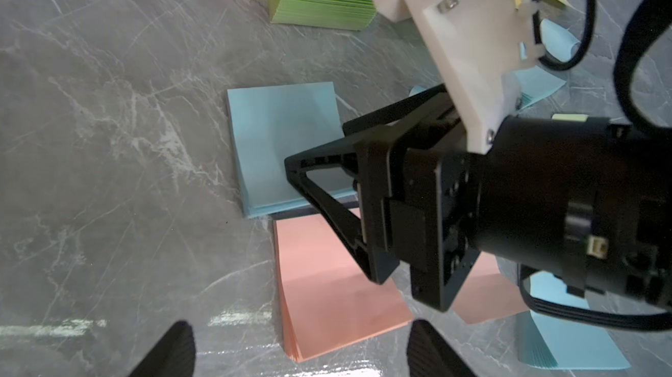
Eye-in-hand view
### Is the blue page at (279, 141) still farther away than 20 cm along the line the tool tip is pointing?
no

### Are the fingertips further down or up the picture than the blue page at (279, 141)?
down

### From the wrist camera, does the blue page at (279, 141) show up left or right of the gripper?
left

